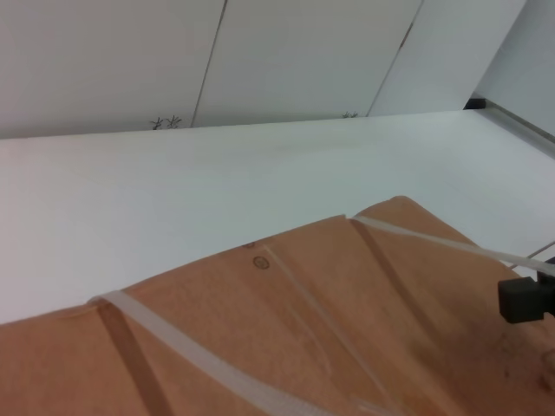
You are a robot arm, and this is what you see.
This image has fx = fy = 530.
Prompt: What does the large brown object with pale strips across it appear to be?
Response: A cardboard box

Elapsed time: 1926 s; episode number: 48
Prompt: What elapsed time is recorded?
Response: 1926 s

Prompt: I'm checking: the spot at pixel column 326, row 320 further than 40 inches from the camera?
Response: No.

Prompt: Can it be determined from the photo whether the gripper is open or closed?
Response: No, it cannot be determined.

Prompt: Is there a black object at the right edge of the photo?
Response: Yes, there is.

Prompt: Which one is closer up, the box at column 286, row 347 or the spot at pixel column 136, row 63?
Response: The box at column 286, row 347.

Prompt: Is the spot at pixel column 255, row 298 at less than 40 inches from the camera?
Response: Yes.

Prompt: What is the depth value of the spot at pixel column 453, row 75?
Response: Roughly 35.7 inches.

